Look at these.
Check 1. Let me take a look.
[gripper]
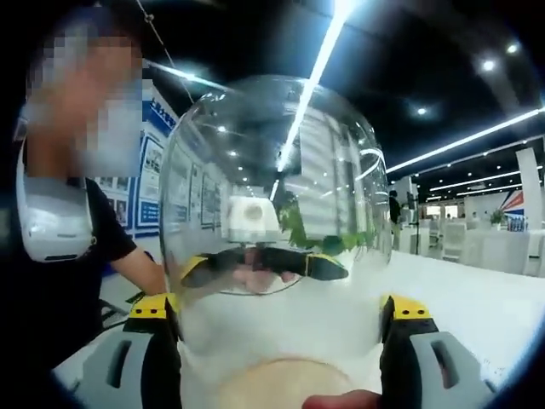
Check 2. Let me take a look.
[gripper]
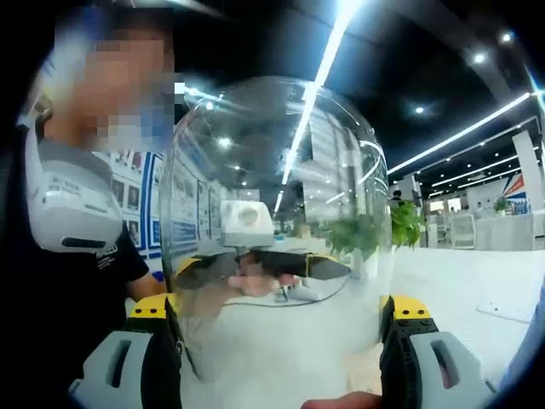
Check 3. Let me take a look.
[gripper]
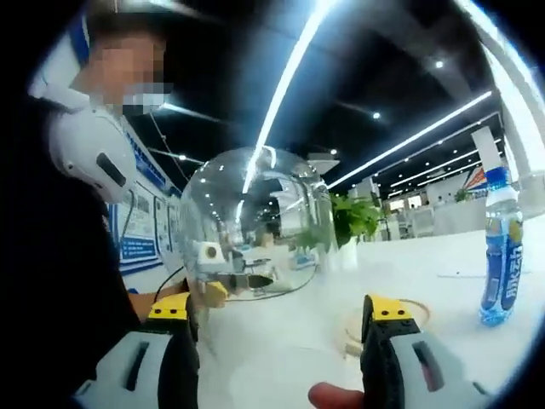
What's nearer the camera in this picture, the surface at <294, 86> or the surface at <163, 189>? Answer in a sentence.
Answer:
Looking at the surface at <294, 86> and the surface at <163, 189>, the camera sits closer to the surface at <294, 86>.
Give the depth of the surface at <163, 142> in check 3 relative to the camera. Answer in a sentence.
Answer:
Relative to the camera, the surface at <163, 142> in check 3 sits at a depth of 289 centimeters.
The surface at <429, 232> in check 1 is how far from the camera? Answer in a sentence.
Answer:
The estimated depth of the surface at <429, 232> in check 1 from the camera is 335 centimeters.
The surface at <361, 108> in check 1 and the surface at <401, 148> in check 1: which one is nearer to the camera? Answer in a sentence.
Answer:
The surface at <361, 108> in check 1 and the surface at <401, 148> in check 1 differ in depth, and the closer of them is the surface at <361, 108> in check 1.
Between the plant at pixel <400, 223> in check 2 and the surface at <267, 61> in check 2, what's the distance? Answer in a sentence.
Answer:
The vector from the plant at pixel <400, 223> in check 2 to the surface at <267, 61> in check 2 has a length of 229 centimeters.
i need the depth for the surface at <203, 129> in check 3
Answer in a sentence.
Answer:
The surface at <203, 129> in check 3 is at a depth of 270 centimeters.
